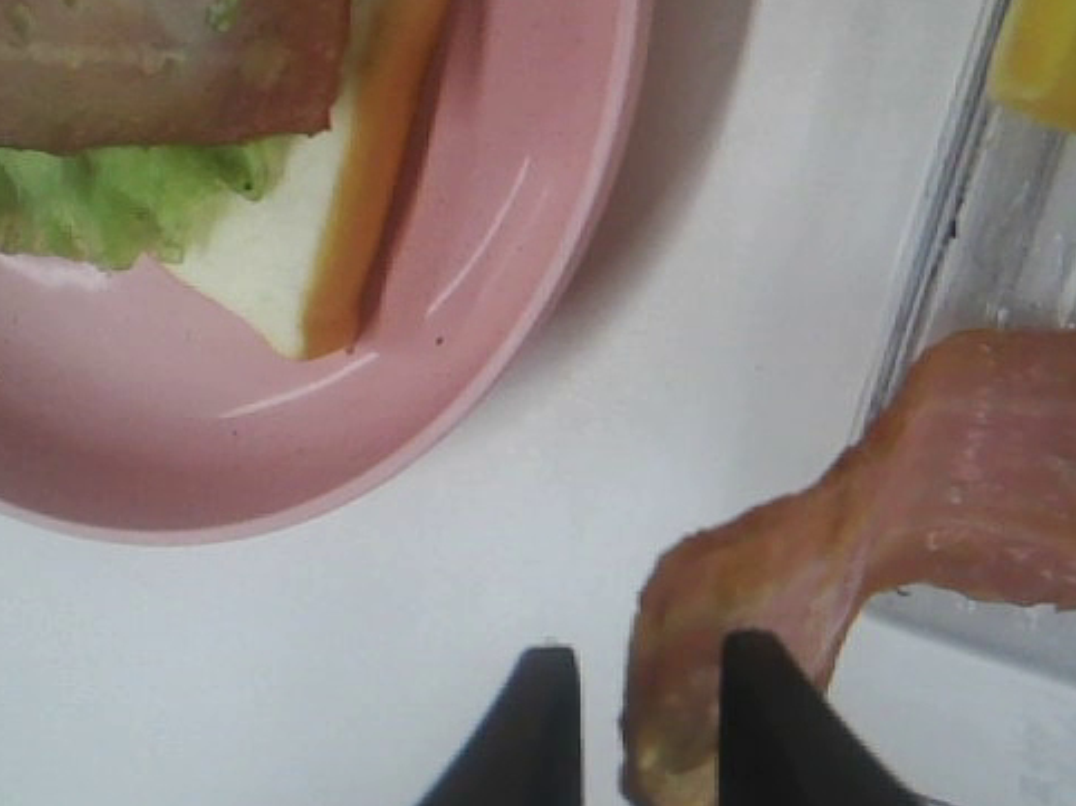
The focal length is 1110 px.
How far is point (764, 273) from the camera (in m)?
0.20
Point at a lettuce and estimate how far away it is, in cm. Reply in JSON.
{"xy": [101, 204], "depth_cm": 20.0}
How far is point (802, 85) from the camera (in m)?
0.19
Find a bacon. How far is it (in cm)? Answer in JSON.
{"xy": [1010, 476], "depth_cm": 18.0}
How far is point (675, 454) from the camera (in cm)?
21.3
